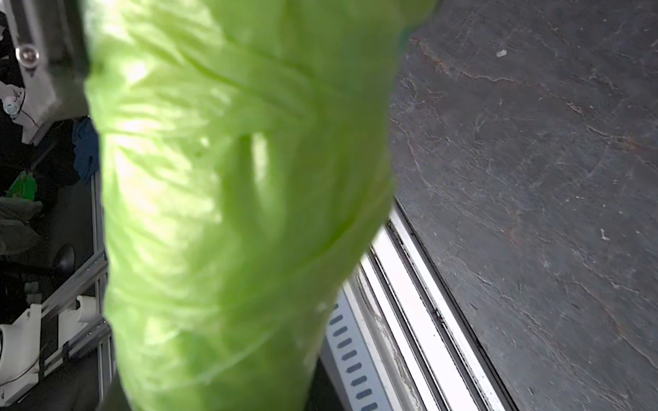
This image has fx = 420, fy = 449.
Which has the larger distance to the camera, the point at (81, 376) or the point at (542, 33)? The point at (81, 376) is deeper.
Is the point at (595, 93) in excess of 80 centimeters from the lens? No.
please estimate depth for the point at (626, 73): The depth is 38.9 centimeters.
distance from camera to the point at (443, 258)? 43.6 centimeters from the camera.
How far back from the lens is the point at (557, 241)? The point at (557, 241) sits about 39.5 centimeters away.
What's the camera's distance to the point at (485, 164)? Roughly 43.1 centimeters.
